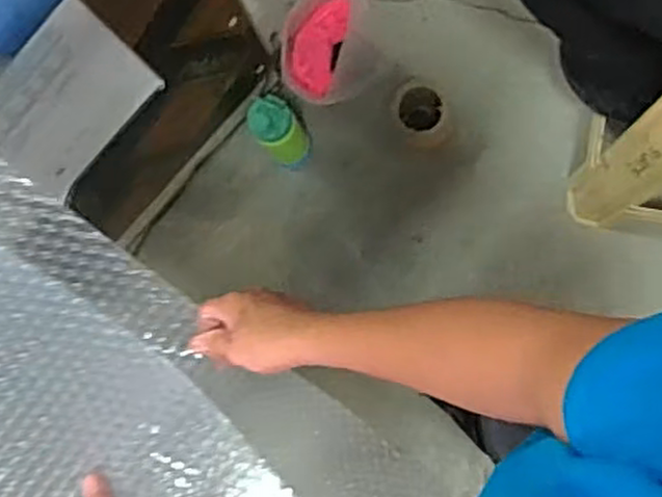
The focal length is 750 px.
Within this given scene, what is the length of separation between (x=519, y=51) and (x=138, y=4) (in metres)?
0.772

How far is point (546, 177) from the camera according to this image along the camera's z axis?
1292mm

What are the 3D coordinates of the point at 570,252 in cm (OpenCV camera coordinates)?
(41.0, 0.6, 126.3)

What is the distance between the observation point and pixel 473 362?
40.8 centimetres

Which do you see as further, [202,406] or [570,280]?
[570,280]

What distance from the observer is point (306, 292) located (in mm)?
1379

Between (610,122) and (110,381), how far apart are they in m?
0.865

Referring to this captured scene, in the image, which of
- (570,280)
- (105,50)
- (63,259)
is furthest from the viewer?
(570,280)

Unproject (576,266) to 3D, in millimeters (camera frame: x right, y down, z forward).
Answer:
(420, 31, 1262)

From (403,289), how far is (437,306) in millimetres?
939

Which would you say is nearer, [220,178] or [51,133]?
[51,133]

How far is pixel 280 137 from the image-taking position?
1176 mm

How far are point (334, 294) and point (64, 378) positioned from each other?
0.811m

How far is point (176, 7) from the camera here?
2.823 feet

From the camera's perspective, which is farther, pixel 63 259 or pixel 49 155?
pixel 49 155

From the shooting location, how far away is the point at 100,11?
2.503 ft

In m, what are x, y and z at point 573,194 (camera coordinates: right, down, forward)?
(0.418, -0.092, 1.271)

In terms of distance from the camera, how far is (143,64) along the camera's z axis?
2.938ft

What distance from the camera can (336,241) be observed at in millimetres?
1372

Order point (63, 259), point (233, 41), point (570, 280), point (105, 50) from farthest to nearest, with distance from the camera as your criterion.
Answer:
point (570, 280) → point (233, 41) → point (105, 50) → point (63, 259)

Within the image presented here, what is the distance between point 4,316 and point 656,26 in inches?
25.22

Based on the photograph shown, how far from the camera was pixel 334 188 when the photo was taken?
1357mm

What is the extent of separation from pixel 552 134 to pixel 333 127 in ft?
1.278
